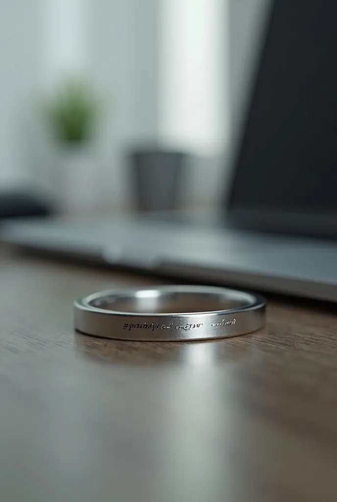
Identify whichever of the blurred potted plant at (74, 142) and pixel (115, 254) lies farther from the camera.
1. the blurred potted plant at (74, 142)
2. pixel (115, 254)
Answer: 1
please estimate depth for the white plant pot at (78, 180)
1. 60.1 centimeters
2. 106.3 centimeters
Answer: 2
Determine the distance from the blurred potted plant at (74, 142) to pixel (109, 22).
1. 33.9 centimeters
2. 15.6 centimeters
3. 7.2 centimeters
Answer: 2
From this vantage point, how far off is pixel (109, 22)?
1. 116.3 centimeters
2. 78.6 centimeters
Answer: 1
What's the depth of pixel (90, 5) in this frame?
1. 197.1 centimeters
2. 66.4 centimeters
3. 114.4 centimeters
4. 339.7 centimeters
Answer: 3
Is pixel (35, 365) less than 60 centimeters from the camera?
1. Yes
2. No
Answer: 1
